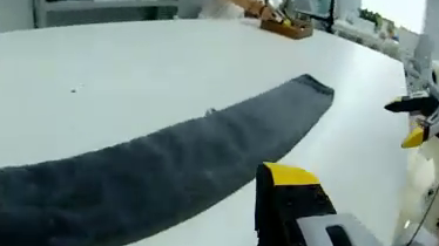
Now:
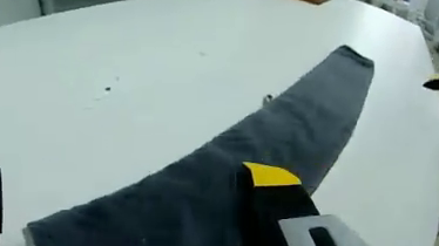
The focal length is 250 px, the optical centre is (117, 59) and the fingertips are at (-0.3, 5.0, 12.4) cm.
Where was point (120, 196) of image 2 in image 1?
[62, 163]
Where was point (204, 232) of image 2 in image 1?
[122, 199]
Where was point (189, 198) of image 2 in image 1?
[115, 172]
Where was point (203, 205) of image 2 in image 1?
[127, 179]
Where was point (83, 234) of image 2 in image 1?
[27, 184]
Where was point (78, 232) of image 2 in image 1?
[23, 181]
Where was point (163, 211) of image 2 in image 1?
[91, 179]
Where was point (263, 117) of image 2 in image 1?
[200, 124]
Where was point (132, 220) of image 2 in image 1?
[65, 181]
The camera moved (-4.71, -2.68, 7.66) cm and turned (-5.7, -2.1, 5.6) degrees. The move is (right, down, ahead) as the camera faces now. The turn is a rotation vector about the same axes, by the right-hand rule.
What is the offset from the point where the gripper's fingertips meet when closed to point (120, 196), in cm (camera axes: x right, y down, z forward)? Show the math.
Same point in image 1: (62, 163)
Lens distortion: too large to triangulate
Depth by eye ≈ 20.8 cm
Right of the camera ≈ 0.2 cm
Down from the camera ≈ 12.9 cm
Offset = (right, down, depth) − fingertips = (0.2, 12.9, 20.8) − (-0.3, 5.0, 12.4) = (0.5, 7.9, 8.4) cm
Between the fingers? no
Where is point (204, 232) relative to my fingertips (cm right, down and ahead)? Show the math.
Same point in image 1: (122, 199)
Lens distortion: too large to triangulate
Depth by eye ≈ 16.4 cm
Right of the camera ≈ 7.4 cm
Down from the camera ≈ 14.7 cm
Offset = (right, down, depth) − fingertips = (7.4, 14.7, 16.4) − (-0.3, 5.0, 12.4) = (7.7, 9.7, 4.0) cm
Between the fingers? no
